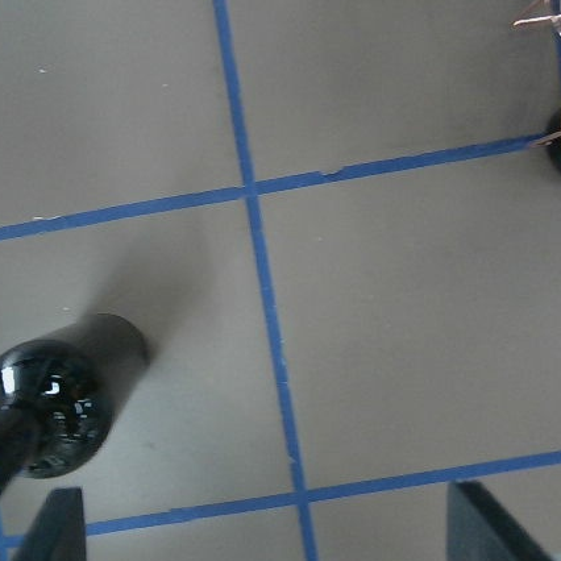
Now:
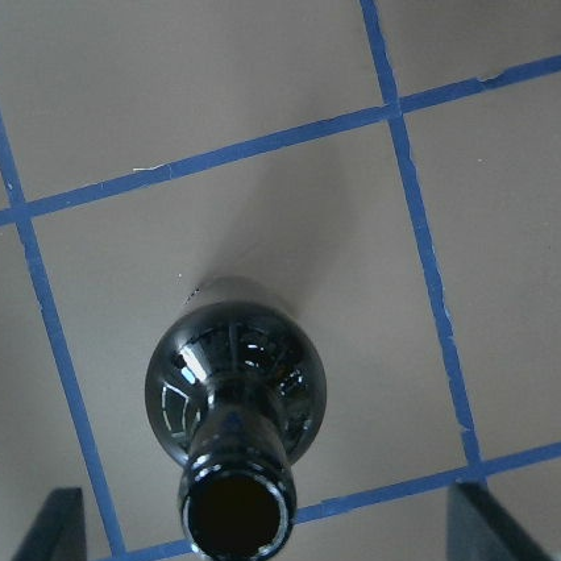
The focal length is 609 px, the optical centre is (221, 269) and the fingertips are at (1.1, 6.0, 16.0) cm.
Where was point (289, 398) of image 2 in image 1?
[84, 415]
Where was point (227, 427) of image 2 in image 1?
out of view
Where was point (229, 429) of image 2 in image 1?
out of view
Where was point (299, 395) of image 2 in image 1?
[90, 415]
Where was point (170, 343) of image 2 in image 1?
[0, 363]
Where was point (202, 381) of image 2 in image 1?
[8, 395]
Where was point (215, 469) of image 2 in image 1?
out of view
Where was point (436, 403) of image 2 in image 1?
[270, 436]
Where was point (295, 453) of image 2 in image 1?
[84, 456]
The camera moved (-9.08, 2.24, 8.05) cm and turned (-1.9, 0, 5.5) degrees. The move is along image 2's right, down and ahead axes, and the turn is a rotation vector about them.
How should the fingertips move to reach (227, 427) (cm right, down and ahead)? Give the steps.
In image 1: out of view, so can't triangulate
Estimated depth ≈ 16.0 cm
Right of the camera = (x − centre x) × depth ÷ focal length = (227 − 221) × 16.0 ÷ 609 = 0.2 cm
Down from the camera = (y − centre y) × depth ÷ focal length = (427 − 269) × 16.0 ÷ 609 = 4.2 cm
Offset = (right, down, depth) − fingertips = (0.2, 4.2, 16.0) − (1.1, 6.0, 16.0) = (-0.9, -1.8, 0.0) cm
Between the fingers? no
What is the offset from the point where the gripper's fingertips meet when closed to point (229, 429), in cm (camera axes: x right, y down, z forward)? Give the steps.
In image 1: out of view, so can't triangulate
Estimated depth ≈ 15.8 cm
Right of the camera = (x − centre x) × depth ÷ focal length = (229 − 221) × 15.8 ÷ 609 = 0.2 cm
Down from the camera = (y − centre y) × depth ÷ focal length = (429 − 269) × 15.8 ÷ 609 = 4.2 cm
Offset = (right, down, depth) − fingertips = (0.2, 4.2, 15.8) − (1.1, 6.0, 16.0) = (-0.9, -1.8, -0.2) cm
Between the fingers? no
